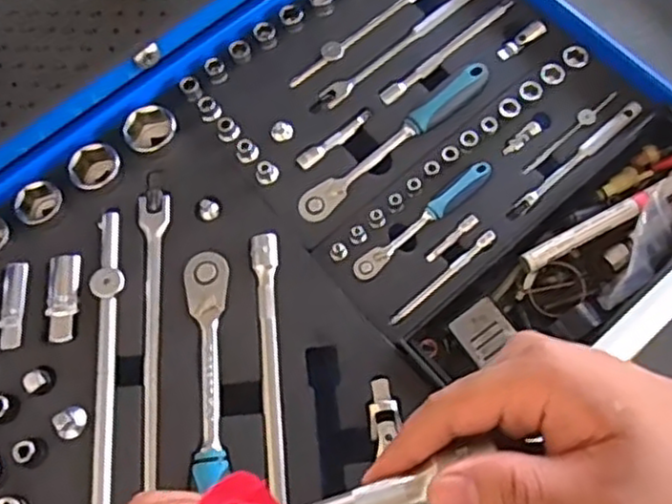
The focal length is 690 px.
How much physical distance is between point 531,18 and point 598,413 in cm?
42.2

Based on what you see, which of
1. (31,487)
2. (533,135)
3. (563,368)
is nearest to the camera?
(563,368)

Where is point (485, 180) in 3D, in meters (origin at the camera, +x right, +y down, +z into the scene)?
(0.115, -0.055, 0.524)

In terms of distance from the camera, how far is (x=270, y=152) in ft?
1.812

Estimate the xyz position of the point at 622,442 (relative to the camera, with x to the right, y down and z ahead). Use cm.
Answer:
(10.0, 6.6, 23.8)

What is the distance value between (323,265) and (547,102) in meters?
0.222

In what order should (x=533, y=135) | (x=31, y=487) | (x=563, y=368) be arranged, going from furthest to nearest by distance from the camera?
(x=533, y=135) > (x=31, y=487) > (x=563, y=368)

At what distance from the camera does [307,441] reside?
472 mm

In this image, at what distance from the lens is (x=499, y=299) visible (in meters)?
0.521

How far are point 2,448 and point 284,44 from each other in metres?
0.377

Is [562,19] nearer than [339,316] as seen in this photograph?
No

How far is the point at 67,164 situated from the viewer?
0.553 m

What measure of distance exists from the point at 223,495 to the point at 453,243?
292mm

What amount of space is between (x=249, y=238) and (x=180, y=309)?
2.88 inches

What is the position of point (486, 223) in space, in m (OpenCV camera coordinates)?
(0.113, -0.021, 0.512)

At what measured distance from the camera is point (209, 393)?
0.489m

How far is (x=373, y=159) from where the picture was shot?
539 mm

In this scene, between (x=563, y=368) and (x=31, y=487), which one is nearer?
(x=563, y=368)

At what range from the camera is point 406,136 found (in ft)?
1.773

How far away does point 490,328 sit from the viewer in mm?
487

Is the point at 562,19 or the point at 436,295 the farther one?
the point at 562,19

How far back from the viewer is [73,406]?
491 mm

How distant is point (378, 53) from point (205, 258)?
8.88 inches
